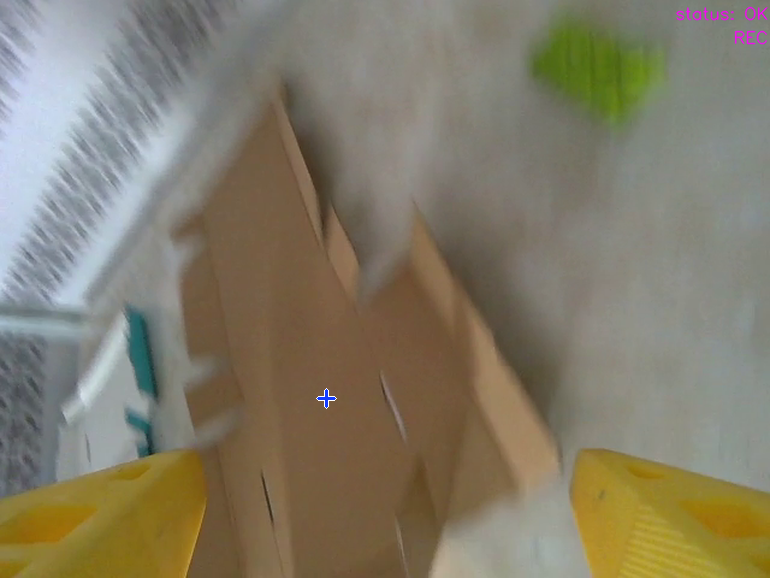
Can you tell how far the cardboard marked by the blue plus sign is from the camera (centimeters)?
33.1
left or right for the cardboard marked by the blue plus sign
left
